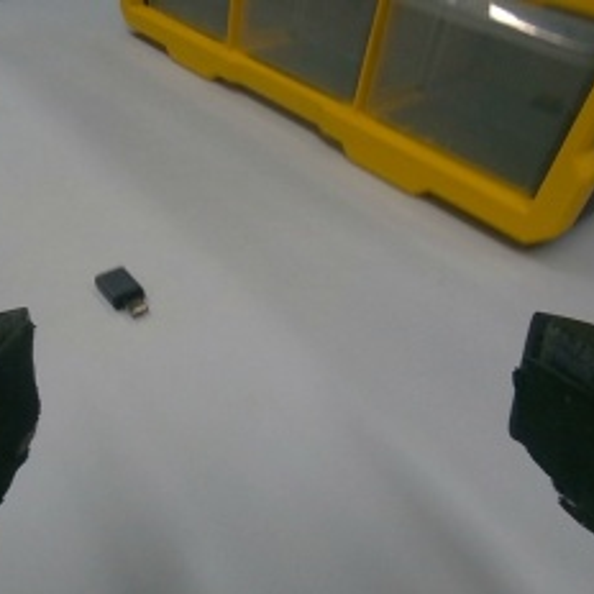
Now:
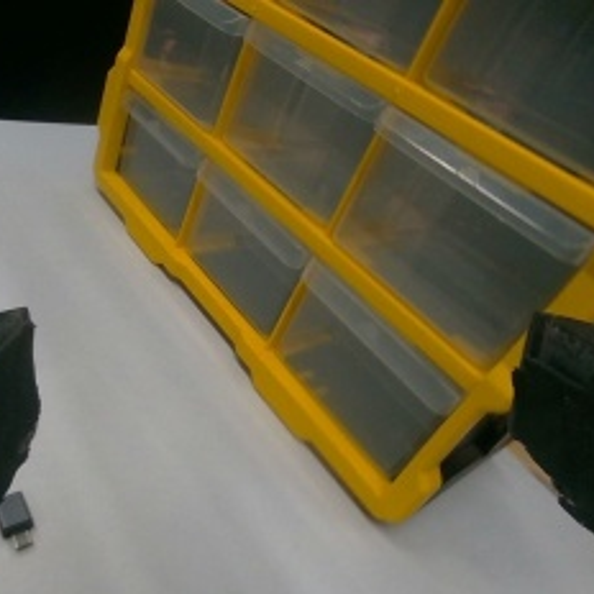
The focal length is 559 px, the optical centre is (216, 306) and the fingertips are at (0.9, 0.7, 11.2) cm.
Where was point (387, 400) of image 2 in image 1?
[516, 96]
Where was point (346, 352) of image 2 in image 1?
[457, 70]
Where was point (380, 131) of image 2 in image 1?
out of view
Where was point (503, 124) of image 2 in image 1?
out of view
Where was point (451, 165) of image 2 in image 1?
out of view
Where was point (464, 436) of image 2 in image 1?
out of view
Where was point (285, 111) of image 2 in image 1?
out of view
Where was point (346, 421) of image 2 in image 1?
[467, 152]
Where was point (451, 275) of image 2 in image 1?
out of view
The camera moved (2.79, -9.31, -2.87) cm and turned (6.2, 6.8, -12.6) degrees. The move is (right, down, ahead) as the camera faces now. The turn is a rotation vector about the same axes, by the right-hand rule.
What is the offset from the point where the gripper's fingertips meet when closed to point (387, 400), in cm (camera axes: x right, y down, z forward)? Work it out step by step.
Same point in image 1: (516, 96)
Lens distortion: small
Corrected for the turn = (516, 96) rotated by (-6.2, -6.8, 12.6) degrees = (457, 229)
Parallax in y = 229 - 400 = -171 px
Pixels from centre = 229 - 306 = -77 px
Depth = (focal length * move down - pixels from centre * move ahead) / parallax = (559 * (-9.31) - (-77) * (-2.87)) / (-171) = (-5204.29 - 220.99) / (-171) = -5425.28 / (-171) = 31.7 cm
Right of the camera = (x - centre x) * depth / focal length = (387 - 216) * 31.7 / 559 = 9.7 cm
Down from the camera = (y - centre y) * depth / focal length = (400 - 306) * 31.7 / 559 = 5.3 cm
Offset = (right, down, depth) - fingertips = (9.7, 5.3, 31.7) - (0.9, 0.7, 11.2) = (8.8, 4.6, 20.5) cm
Between the fingers? no
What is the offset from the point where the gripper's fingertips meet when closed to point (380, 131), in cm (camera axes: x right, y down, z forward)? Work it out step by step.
Same point in image 1: out of view, so can't triangulate
Depth ~ 28.0 cm
Right of the camera = (x - centre x) * depth / focal length = (380 - 216) * 28.0 / 559 = 8.2 cm
Down from the camera = (y - centre y) * depth / focal length = (131 - 306) * 28.0 / 559 = -8.8 cm
Offset = (right, down, depth) - fingertips = (8.2, -8.8, 28.0) - (0.9, 0.7, 11.2) = (7.3, -9.5, 16.8) cm
Between the fingers? no
